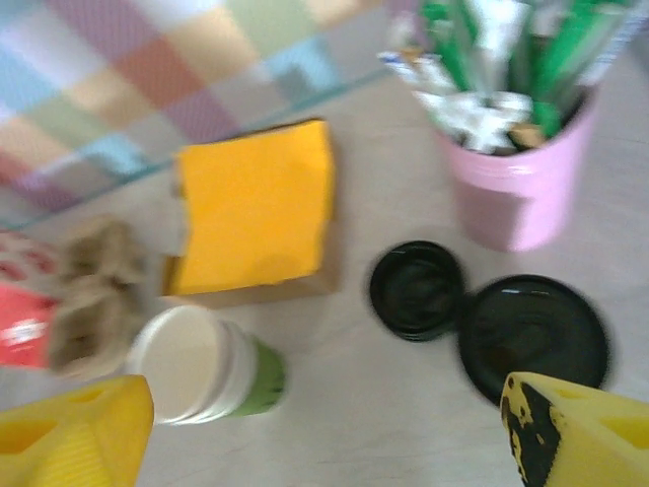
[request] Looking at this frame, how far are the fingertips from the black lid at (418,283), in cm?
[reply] 29.7 cm.
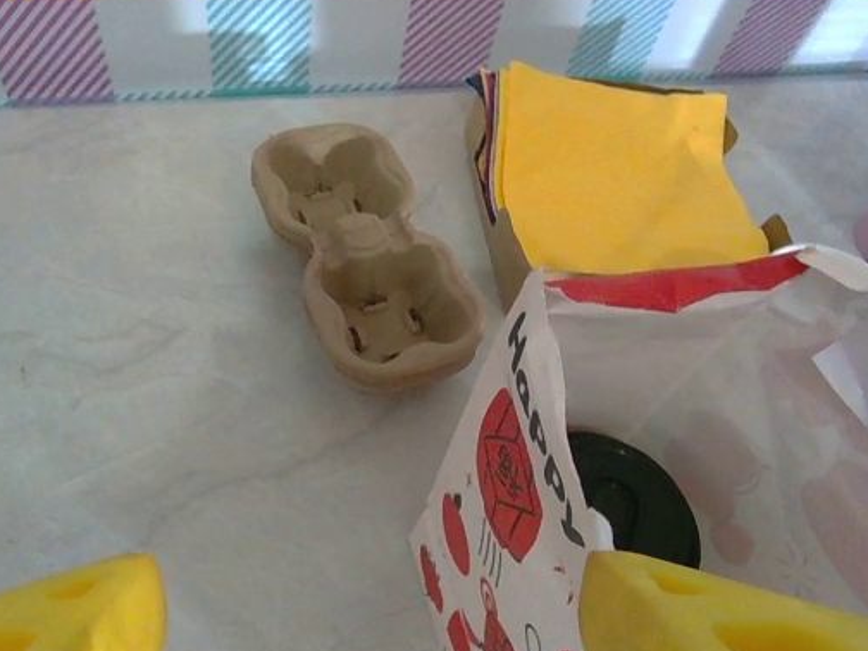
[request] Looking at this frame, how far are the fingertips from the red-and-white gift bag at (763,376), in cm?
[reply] 23.1 cm.
